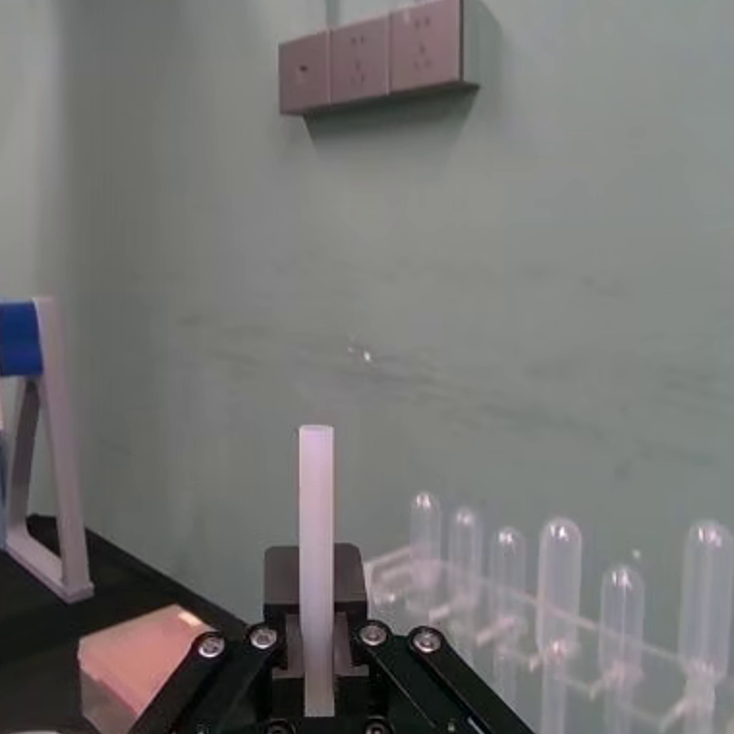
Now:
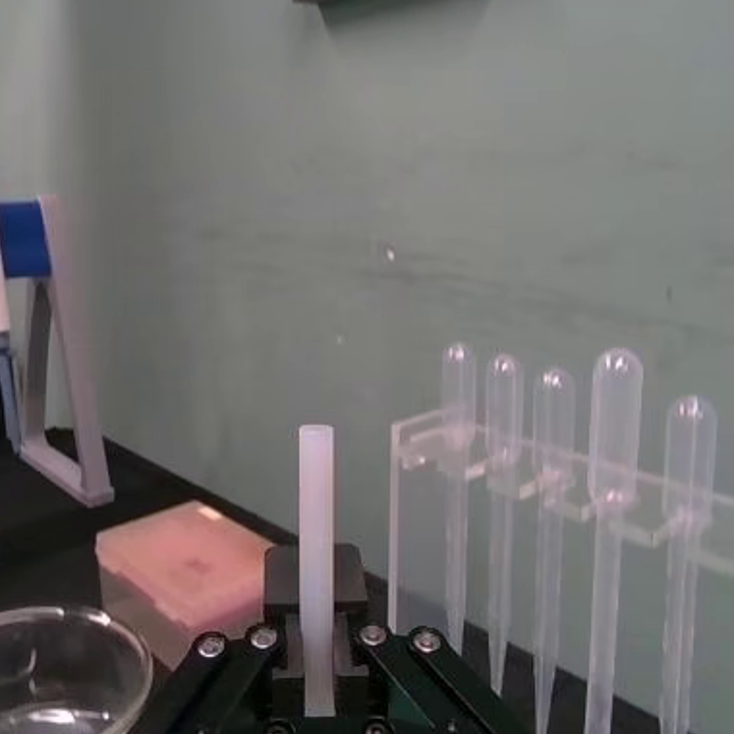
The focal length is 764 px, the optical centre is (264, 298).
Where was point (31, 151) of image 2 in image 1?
[20, 230]
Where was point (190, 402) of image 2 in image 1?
[167, 487]
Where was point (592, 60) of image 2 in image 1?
[554, 192]
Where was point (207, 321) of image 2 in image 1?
[187, 408]
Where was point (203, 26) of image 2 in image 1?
[194, 127]
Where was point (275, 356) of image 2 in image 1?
[252, 446]
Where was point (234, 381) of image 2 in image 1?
[212, 469]
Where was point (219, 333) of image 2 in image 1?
[198, 420]
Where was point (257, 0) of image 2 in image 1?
[247, 109]
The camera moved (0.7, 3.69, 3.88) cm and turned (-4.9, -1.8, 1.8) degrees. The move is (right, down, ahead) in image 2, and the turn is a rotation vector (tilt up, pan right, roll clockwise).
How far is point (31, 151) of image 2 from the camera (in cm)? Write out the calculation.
In image 1: (20, 230)
Lens distortion: small
Without the rotation = (20, 230) rotated by (4.9, 1.8, -1.8) degrees = (41, 172)
Shift in y = 172 − 151 = 21 px
Pixels from centre = 172 − 298 = -126 px
Depth = (focal length × move down − pixels from centre × move ahead) / shift = (764 × 3.69 − (-126) × 3.88) / 21 = (2819.16 − (-488.88)) / 21 = 3308.04 / 21 = 157.5 cm
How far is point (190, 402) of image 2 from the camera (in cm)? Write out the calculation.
In image 1: (167, 487)
Lens distortion: small
Without the rotation = (167, 487) rotated by (4.9, 1.8, -1.8) degrees = (198, 421)
Shift in y = 421 − 402 = 19 px
Pixels from centre = 421 − 298 = 123 px
Depth = (focal length × move down − pixels from centre × move ahead) / shift = (764 × 3.69 − 123 × 3.88) / 19 = (2819.16 − 477.24) / 19 = 2341.92 / 19 = 123.3 cm
